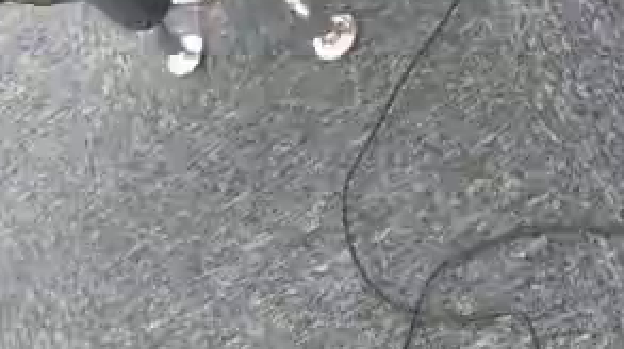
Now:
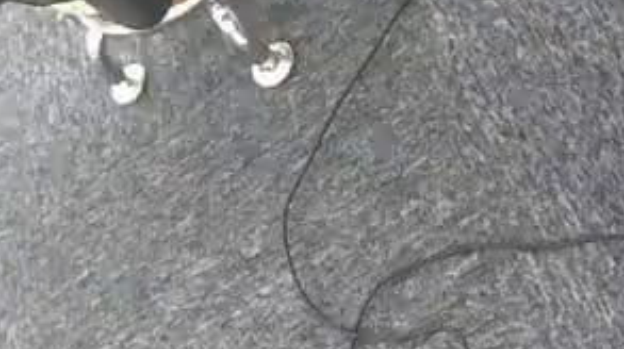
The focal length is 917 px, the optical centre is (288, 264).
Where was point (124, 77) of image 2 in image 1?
[182, 48]
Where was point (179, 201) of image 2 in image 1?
[235, 175]
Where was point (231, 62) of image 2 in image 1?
[291, 34]
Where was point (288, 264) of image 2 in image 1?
[347, 242]
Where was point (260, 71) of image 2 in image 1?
[322, 43]
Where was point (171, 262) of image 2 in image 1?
[225, 237]
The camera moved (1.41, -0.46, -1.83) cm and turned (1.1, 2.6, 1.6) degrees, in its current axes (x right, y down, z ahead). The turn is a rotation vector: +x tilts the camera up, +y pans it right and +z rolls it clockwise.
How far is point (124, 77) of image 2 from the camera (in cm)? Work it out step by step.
Same point in image 1: (182, 48)
Lens distortion: small
Without the rotation = (182, 48) rotated by (-1.1, -2.6, -1.6) degrees = (134, 69)
Disparity in x = 134 - 124 = 10 px
Pixels from centre = 134 - 288 = -154 px
Depth = (focal length × move right - pixels from centre × move ahead) / disparity = (917 × 1.41 - (-154) × (-1.83)) / 10 = (1292.97 - 281.82) / 10 = 1011.15 / 10 = 101.1 cm
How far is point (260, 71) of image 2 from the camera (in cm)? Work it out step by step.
Same point in image 1: (322, 43)
Lens distortion: small
Without the rotation = (322, 43) rotated by (-1.1, -2.6, -1.6) degrees = (274, 61)
Disparity in x = 274 - 260 = 14 px
Pixels from centre = 274 - 288 = -14 px
Depth = (focal length × move right - pixels from centre × move ahead) / disparity = (917 × 1.41 - (-14) × (-1.83)) / 14 = (1292.97 - 25.62) / 14 = 1267.35 / 14 = 90.5 cm
